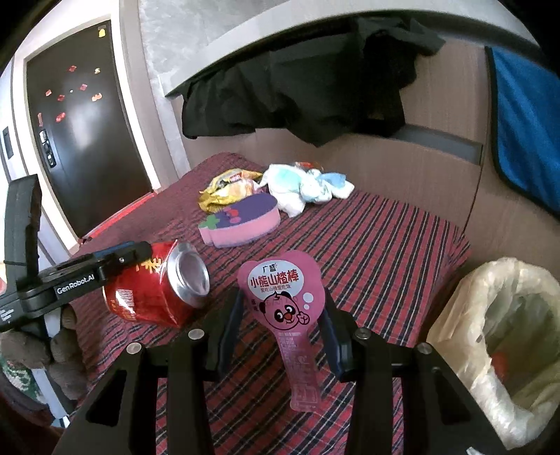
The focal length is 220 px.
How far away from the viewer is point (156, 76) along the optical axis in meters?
0.555

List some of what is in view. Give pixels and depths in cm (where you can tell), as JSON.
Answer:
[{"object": "pale plastic bag", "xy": [497, 336]}, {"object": "pink panda snack wrapper", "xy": [280, 280], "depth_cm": 9.8}]

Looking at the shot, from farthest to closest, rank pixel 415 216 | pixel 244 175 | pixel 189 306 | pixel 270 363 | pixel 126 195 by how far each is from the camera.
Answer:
pixel 126 195, pixel 244 175, pixel 415 216, pixel 189 306, pixel 270 363

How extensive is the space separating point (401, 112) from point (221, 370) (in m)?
0.299

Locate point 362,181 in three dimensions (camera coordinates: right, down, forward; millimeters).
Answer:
(135, -90, 323)

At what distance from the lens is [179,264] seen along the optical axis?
0.566ft

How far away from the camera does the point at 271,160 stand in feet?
1.500

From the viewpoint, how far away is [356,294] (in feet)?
0.619

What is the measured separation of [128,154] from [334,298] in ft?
7.582

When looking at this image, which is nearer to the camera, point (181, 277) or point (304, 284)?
point (304, 284)

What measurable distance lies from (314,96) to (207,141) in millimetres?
478

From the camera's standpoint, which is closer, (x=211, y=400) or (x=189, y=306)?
(x=211, y=400)

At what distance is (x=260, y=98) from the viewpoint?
31.9 cm

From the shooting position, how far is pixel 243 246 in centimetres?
27.0

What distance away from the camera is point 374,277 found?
19.9cm

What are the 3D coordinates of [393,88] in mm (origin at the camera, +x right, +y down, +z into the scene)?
(128, -166, 171)

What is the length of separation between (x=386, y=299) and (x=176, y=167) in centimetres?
87.9

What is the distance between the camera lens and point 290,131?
0.351 metres
